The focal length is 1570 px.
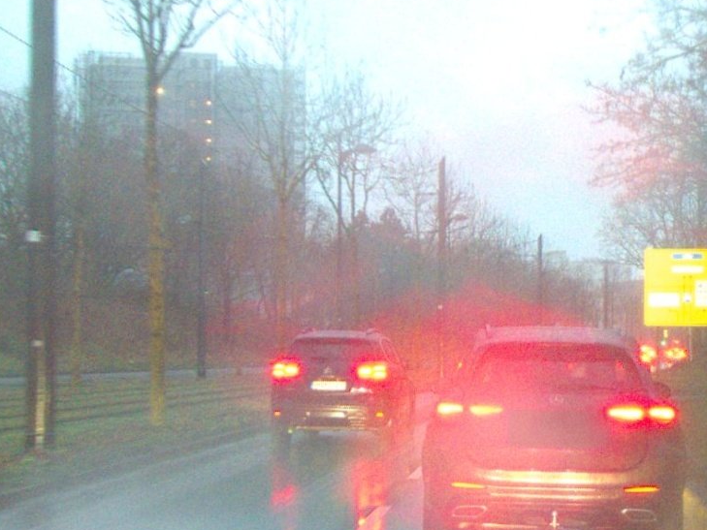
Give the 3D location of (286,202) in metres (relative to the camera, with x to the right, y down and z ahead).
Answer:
(-1.41, -1.26, 34.06)

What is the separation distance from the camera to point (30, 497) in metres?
15.0

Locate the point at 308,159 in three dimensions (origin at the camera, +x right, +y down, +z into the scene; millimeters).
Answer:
(-897, -2054, 32536)

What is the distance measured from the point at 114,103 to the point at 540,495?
42.1m

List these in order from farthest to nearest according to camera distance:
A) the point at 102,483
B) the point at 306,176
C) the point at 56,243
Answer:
the point at 306,176
the point at 56,243
the point at 102,483

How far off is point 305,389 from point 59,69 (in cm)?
589

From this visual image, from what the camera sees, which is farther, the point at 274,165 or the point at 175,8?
the point at 274,165

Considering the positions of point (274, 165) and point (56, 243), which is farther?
point (274, 165)

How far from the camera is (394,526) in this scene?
10015 millimetres

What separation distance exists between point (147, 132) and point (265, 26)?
425 inches

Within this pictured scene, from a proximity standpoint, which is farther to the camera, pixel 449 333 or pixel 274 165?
pixel 274 165

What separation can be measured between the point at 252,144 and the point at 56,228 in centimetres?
1630

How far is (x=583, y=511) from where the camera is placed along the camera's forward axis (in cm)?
993

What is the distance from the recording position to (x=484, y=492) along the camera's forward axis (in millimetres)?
10020

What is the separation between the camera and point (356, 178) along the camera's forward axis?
44.7 m

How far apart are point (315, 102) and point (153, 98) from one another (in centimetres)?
1099

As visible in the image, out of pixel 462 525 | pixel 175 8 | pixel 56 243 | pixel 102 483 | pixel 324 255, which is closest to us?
pixel 462 525

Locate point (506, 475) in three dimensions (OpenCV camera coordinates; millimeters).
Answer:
(984, 1291, 9997)

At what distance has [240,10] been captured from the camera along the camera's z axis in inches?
959

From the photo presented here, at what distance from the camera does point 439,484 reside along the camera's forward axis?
10.0 metres

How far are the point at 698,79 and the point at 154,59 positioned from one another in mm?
41602

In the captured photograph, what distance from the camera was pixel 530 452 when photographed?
10024 millimetres

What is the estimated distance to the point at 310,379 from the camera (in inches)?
878
